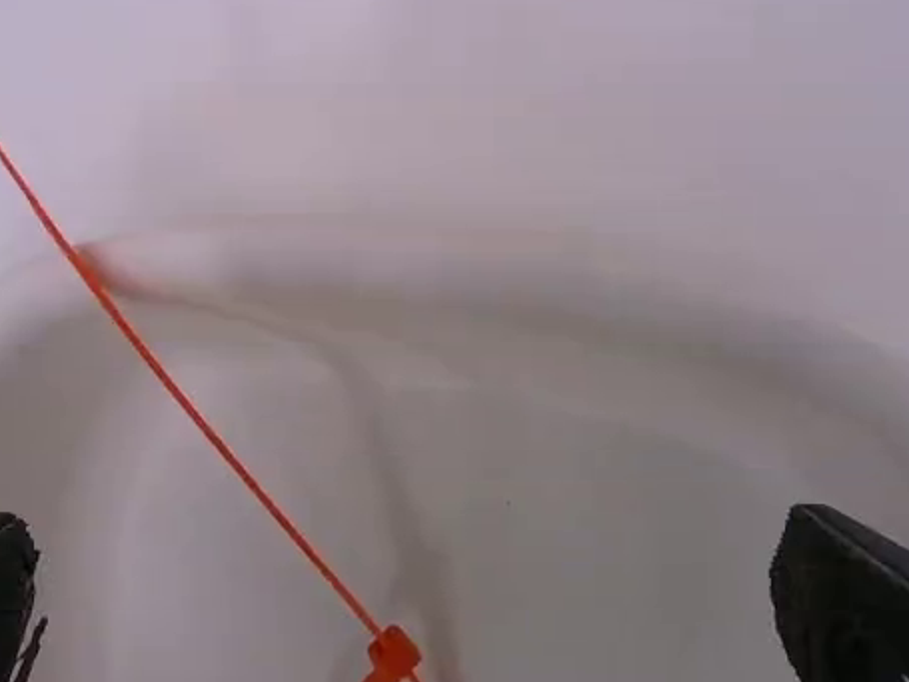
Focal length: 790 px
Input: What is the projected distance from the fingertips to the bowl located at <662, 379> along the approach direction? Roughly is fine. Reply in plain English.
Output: 2 inches more.
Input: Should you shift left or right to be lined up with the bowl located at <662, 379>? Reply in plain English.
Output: Right for the bowl located at <662, 379>.
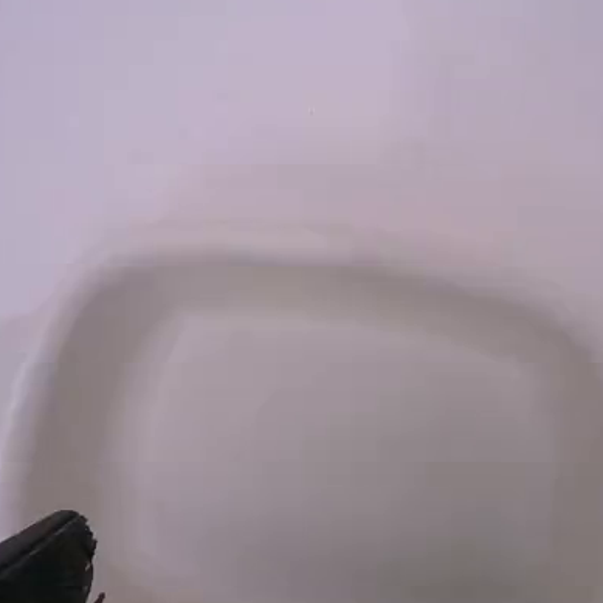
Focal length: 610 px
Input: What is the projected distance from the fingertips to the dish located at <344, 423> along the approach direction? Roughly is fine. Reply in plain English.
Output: 4 inches more.
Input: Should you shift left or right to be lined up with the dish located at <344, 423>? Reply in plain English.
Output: Left for the dish located at <344, 423>.
